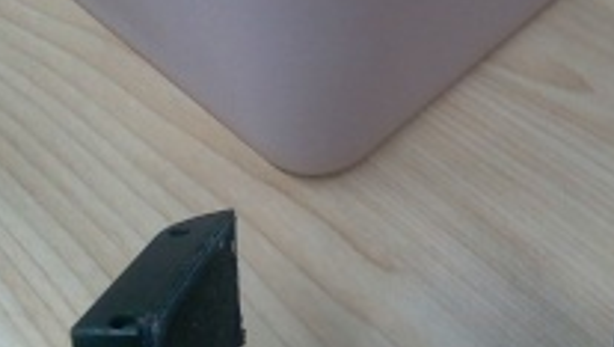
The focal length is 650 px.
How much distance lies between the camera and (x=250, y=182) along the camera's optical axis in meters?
0.191

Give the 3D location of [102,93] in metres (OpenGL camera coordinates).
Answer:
(-0.064, 0.025, -0.214)

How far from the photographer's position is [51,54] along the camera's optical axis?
0.226 metres

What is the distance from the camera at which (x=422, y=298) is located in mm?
167

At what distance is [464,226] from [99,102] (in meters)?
0.120

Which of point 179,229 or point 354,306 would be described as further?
point 354,306

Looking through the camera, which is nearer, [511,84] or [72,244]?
[72,244]

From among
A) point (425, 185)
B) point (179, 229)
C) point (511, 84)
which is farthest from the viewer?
point (511, 84)

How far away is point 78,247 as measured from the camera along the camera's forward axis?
7.17 inches

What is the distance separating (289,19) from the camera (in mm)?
143

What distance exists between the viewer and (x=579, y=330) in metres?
0.159

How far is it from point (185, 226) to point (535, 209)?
4.65 inches

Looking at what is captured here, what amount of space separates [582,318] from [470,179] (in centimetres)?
5.1

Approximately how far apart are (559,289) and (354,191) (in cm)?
6.3

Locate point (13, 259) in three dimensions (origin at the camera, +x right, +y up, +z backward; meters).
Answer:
(-0.079, -0.024, -0.181)

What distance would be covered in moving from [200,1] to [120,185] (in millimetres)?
64

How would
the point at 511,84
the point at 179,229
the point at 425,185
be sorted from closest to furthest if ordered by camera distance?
the point at 179,229 < the point at 425,185 < the point at 511,84

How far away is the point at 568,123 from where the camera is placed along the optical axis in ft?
0.651

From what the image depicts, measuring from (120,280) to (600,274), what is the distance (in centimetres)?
13.5

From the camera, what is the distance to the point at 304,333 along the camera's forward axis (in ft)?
0.535

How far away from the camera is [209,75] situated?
18.2 centimetres

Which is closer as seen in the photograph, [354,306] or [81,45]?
[354,306]

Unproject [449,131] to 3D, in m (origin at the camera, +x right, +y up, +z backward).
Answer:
(0.044, 0.013, -0.199)
